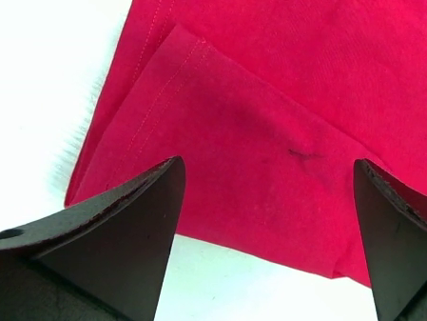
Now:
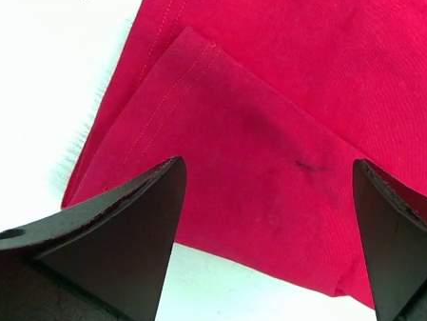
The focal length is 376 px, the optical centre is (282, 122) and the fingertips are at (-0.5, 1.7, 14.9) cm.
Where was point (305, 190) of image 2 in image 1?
[300, 178]
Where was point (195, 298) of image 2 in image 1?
[191, 284]
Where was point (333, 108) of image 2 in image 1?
[322, 96]
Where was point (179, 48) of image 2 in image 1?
[170, 45]
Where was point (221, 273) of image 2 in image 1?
[215, 259]
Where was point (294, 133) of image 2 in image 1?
[286, 123]
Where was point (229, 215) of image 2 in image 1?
[226, 205]
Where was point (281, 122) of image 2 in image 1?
[273, 113]
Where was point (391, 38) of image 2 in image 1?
[375, 27]
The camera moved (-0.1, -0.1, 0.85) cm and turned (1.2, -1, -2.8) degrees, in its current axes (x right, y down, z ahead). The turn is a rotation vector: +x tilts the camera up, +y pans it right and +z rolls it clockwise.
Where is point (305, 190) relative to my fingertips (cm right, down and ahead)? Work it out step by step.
Same point in image 1: (300, 178)
Lens distortion: small
With the camera's turn undone = (300, 178) rotated by (-1.2, 1, 2.8) degrees = (304, 187)
Disparity in y = 187 - 190 = -3 px, too small to triangulate
Estimated depth ≈ 24.9 cm
Right of the camera = (x - centre x) × depth / focal length = (305 - 282) × 24.9 / 376 = 1.5 cm
Down from the camera = (y - centre y) × depth / focal length = (190 - 122) × 24.9 / 376 = 4.5 cm
Offset = (right, down, depth) - fingertips = (1.5, 4.5, 24.9) - (-0.5, 1.7, 14.9) = (2.0, 2.8, 10.0) cm
Is that point where the fingertips would close? no
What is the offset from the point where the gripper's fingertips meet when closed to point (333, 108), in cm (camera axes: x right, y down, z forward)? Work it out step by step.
Same point in image 1: (322, 96)
Lens distortion: small
With the camera's turn undone = (322, 96) rotated by (-1.2, 1, 2.8) degrees = (330, 106)
Disparity in x = 330 - 333 = -3 px, too small to triangulate
Estimated depth ≈ 24.5 cm
Right of the camera = (x - centre x) × depth / focal length = (333 - 282) × 24.5 / 376 = 3.3 cm
Down from the camera = (y - centre y) × depth / focal length = (108 - 122) × 24.5 / 376 = -0.9 cm
Offset = (right, down, depth) - fingertips = (3.3, -0.9, 24.5) - (-0.5, 1.7, 14.9) = (3.8, -2.6, 9.6) cm
Is that point where the fingertips would close? no
